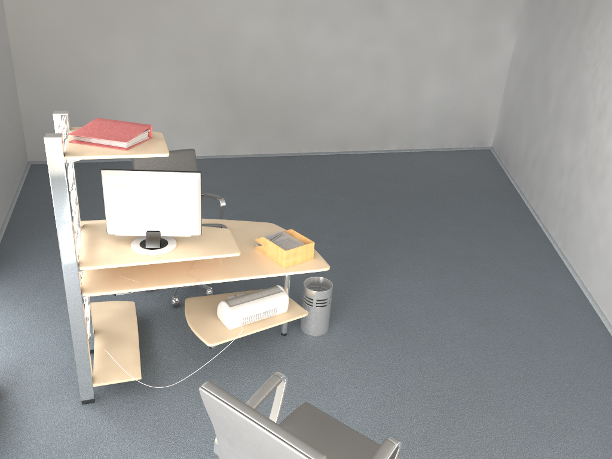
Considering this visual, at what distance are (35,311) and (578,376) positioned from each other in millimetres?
3821

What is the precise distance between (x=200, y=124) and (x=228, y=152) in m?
0.55

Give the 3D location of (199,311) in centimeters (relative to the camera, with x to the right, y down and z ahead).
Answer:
(-70, 54, 348)

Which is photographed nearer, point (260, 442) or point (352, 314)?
point (260, 442)

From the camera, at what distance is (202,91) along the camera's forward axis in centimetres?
699

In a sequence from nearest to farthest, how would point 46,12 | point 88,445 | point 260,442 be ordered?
point 260,442 → point 88,445 → point 46,12

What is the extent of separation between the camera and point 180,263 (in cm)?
312

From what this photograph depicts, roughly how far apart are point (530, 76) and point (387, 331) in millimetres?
4919

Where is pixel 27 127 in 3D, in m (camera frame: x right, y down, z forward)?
(-3.41, -1.26, 6.50)

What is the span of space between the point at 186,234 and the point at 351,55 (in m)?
5.29

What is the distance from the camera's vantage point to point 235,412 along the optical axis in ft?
5.44

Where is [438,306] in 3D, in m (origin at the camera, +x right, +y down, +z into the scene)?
(1.06, 0.62, 4.25)

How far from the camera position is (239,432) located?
173 cm

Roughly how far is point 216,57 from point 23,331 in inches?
175

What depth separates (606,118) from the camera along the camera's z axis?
4.65 metres

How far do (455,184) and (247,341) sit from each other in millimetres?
4363

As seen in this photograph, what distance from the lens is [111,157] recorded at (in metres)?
2.51

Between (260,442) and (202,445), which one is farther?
(202,445)

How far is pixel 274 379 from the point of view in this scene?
7.15 ft

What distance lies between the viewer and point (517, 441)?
118 inches

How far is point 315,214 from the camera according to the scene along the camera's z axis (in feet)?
19.1

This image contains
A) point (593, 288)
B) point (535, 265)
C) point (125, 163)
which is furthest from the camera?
point (125, 163)

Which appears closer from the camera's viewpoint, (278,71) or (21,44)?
(21,44)
